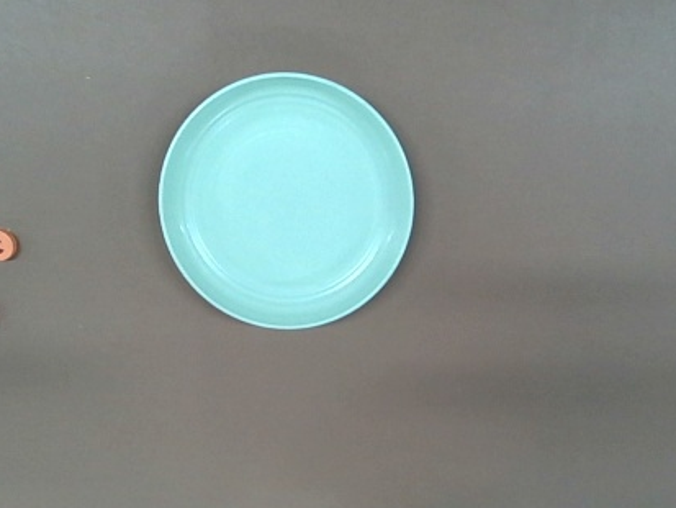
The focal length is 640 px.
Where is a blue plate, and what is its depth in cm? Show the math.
Location: (285, 176)
Edge pixels: (159, 200), (413, 200)
Size in pixels = 413 - 159 = 254 px
Actual size ≈ 19.7 cm
Distance = focal length · actual size / size in pixels = 640 · 19.7 / 254 = 49.6 cm
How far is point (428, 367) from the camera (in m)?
0.562
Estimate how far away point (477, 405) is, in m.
0.574
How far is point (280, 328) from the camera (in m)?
0.523
